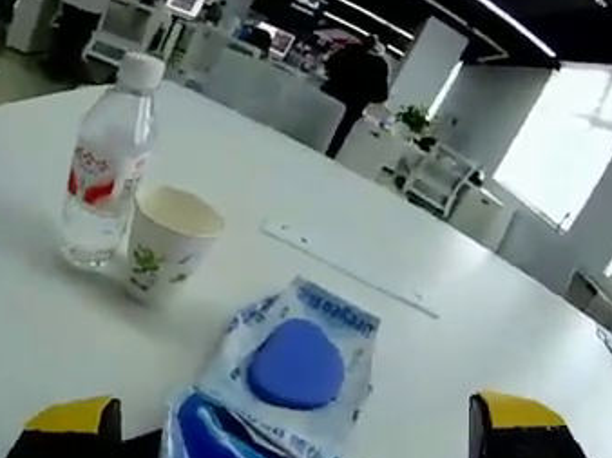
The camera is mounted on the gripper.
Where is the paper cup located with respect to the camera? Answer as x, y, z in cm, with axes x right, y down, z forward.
[-9.6, 1.5, 26.2]
